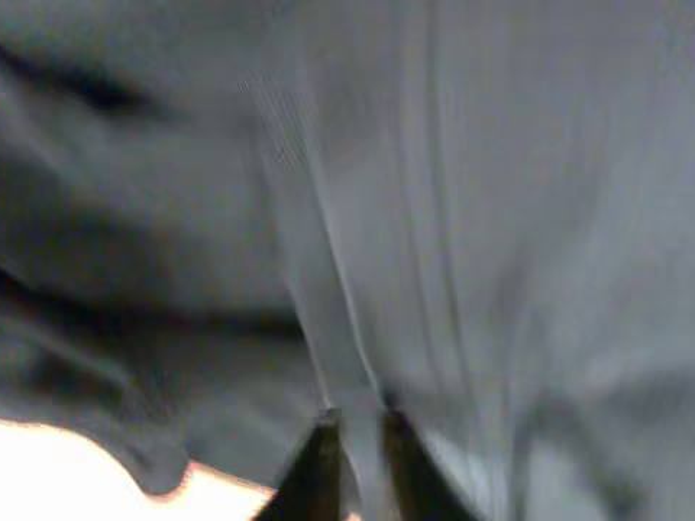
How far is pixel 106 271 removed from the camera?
0.167m

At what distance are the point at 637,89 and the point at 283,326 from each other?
0.113 m

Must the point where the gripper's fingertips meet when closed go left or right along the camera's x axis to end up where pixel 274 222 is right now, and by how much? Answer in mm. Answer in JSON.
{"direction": "left", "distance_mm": 26}

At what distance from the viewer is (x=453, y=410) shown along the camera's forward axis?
0.145 metres

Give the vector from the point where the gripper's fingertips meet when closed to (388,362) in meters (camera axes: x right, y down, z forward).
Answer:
(0.008, -0.003, 0.050)

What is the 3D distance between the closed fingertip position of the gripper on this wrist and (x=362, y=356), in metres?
0.052

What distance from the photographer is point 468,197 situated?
113 millimetres

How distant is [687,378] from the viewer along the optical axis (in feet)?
0.369

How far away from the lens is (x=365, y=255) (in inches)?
5.17

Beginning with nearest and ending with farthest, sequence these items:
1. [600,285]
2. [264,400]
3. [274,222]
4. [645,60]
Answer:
1. [645,60]
2. [600,285]
3. [274,222]
4. [264,400]

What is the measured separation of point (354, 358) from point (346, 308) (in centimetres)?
1.7

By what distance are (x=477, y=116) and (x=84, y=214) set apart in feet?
0.424

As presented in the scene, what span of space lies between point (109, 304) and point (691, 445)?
186 millimetres

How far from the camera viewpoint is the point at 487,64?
0.323ft

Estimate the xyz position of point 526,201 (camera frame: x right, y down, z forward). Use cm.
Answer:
(4.2, -1.4, 10.8)

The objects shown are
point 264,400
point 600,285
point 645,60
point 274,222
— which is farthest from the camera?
point 264,400

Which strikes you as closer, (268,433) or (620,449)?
(620,449)

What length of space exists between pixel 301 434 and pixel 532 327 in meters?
0.089

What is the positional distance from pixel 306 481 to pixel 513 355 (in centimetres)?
8.4

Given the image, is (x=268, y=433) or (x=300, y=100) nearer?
(x=300, y=100)

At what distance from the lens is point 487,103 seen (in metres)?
0.102

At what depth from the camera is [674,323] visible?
0.108 metres

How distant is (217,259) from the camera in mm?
148

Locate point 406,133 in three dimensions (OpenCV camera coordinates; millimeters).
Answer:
(14, -30, 111)

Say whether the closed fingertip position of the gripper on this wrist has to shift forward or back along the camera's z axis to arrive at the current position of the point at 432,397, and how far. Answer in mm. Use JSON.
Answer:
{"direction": "forward", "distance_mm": 51}

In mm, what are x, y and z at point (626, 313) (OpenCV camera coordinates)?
(69, 13, 112)

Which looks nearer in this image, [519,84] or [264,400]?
[519,84]
